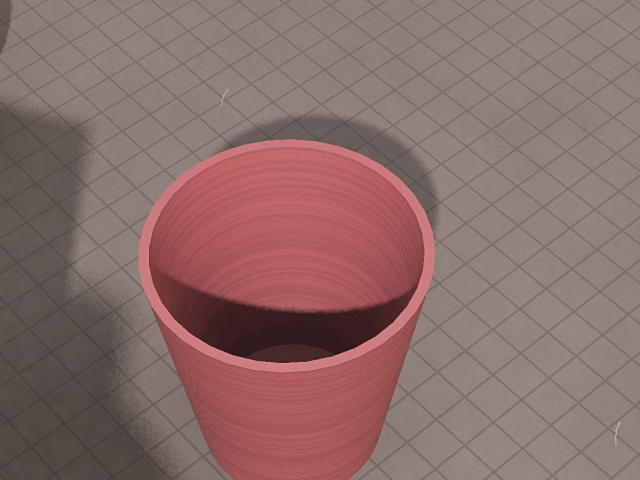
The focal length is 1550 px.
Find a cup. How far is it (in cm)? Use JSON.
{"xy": [288, 295], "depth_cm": 51.2}
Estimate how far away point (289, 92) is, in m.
0.61
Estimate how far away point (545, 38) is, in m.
0.63
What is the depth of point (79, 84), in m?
0.61
